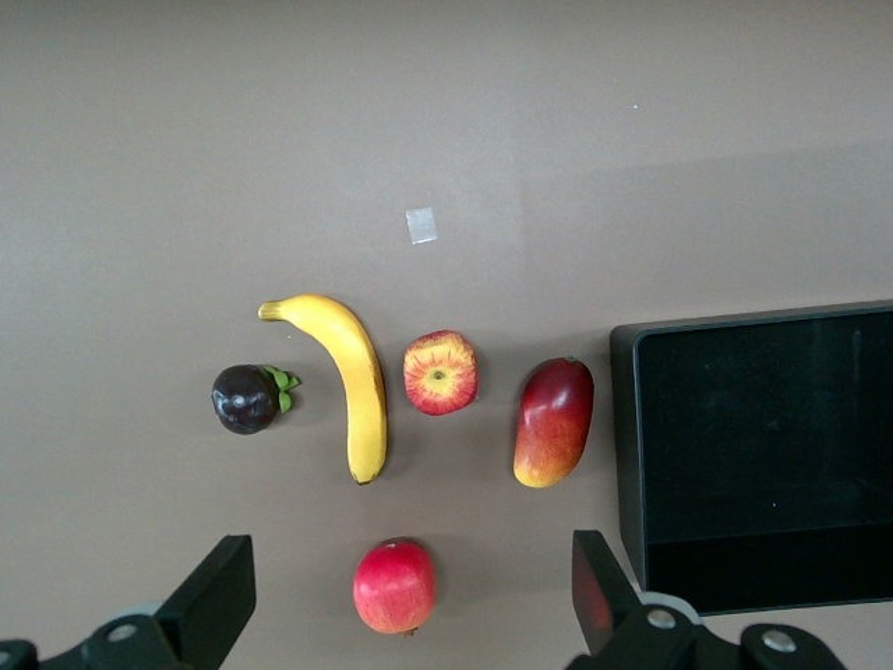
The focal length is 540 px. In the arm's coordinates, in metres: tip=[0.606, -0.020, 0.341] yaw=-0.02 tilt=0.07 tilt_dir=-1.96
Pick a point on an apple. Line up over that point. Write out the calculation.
Apple: pixel (441, 373)
Where the gripper would land: (447, 363)
Error right in the picture ~ -0.005 m
Error up in the picture ~ -0.007 m
Picture right, in the arm's axes = (cos(yaw), sin(yaw)) = (cos(-0.02), sin(-0.02)) = (1.000, -0.020)
Picture up, in the arm's axes = (-sin(yaw), cos(yaw)) = (0.020, 1.000)
Move = error right * picture right + error up * picture up = -0.005 * (1.000, -0.020) + (-0.007) * (0.020, 1.000) = (-0.005, -0.007) m
Goal = tip + move = (0.606, -0.020) + (-0.005, -0.007) = (0.601, -0.027) m
Length of the move = sqrt((-0.005)**2 + (-0.007)**2) = 0.009 m
Lined up to begin with (within 0.02 m)? 0.009 < 0.02, so yes
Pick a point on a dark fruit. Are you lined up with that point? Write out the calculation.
Dark fruit: pixel (246, 399)
Where the gripper would land: (447, 363)
Error right in the picture ~ -0.174 m
Error up in the picture ~ -0.029 m
Picture right, in the arm's axes = (cos(yaw), sin(yaw)) = (cos(-0.02), sin(-0.02)) = (1.000, -0.020)
Picture up, in the arm's axes = (-sin(yaw), cos(yaw)) = (0.020, 1.000)
Move = error right * picture right + error up * picture up = -0.174 * (1.000, -0.020) + (-0.029) * (0.020, 1.000) = (-0.175, -0.026) m
Goal = tip + move = (0.606, -0.020) + (-0.175, -0.026) = (0.431, -0.046) m
Length of the move = sqrt((-0.175)**2 + (-0.026)**2) = 0.177 m
Lined up (within 0.02 m)? 0.177 >= 0.02, so no
